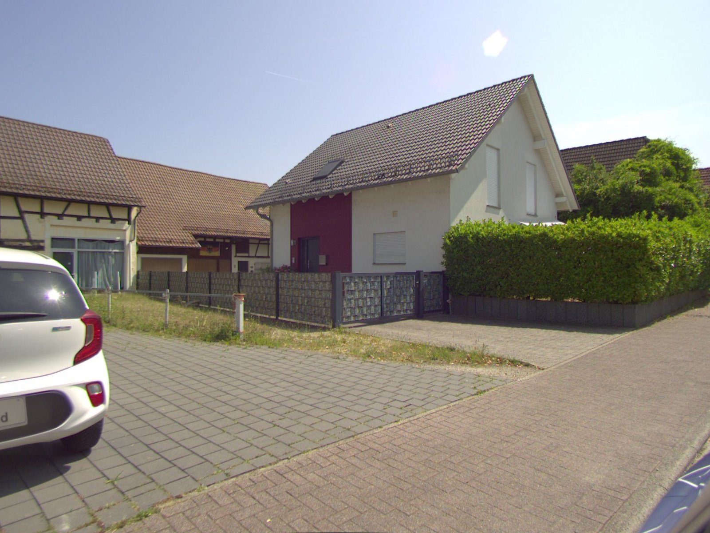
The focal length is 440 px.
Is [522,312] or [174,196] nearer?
[522,312]

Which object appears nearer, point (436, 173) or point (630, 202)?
point (436, 173)

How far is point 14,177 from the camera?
1882 centimetres

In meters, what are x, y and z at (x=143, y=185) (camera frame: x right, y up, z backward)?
(-13.56, 4.98, -27.70)

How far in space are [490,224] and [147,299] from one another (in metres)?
14.7

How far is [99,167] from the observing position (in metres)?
22.9

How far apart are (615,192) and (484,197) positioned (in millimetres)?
10262

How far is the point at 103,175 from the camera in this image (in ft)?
74.3

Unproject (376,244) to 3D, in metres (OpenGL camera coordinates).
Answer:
(0.76, 0.78, -16.27)

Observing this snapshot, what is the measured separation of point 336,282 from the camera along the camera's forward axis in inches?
409

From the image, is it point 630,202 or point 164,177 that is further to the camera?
point 164,177

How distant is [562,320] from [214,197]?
26.3 metres

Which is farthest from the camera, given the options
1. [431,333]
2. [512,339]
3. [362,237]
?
[362,237]

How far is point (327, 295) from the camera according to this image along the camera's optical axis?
10599 millimetres

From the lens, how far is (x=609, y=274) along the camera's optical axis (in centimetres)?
1091

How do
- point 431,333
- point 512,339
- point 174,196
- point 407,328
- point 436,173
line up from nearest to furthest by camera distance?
point 512,339, point 431,333, point 407,328, point 436,173, point 174,196

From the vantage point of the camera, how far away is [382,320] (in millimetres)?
12249

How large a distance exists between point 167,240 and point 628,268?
864 inches

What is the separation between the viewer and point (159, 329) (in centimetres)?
909

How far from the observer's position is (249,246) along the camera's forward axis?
31903 millimetres

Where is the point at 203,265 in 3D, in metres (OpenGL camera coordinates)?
(-10.08, 0.06, -29.03)

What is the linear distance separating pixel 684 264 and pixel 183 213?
25617 mm

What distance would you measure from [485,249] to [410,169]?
11.9 feet
